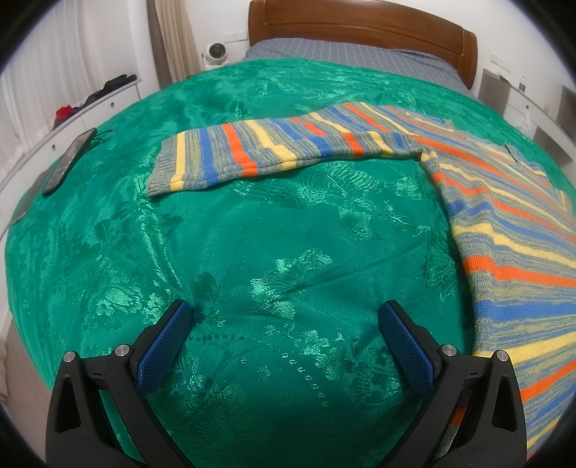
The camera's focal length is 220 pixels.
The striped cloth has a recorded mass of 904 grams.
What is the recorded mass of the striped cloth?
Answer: The recorded mass of the striped cloth is 904 grams.
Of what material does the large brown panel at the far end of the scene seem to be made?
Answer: The large brown panel seems to be made of wood.
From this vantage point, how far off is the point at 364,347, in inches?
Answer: 3.2 inches
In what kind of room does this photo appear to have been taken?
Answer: The photo appears to have been taken in a bedroom.
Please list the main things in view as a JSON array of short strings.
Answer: ["green bedspread", "striped cloth", "brown headboard", "grey striped bedding", "pale curtain", "dark elongated object", "black gripper fingers"]
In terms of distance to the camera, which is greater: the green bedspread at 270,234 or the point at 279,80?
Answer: the point at 279,80
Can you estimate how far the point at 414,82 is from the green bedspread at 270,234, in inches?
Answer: 34.1 inches
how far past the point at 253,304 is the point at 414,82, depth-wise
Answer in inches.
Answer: 18.1 inches
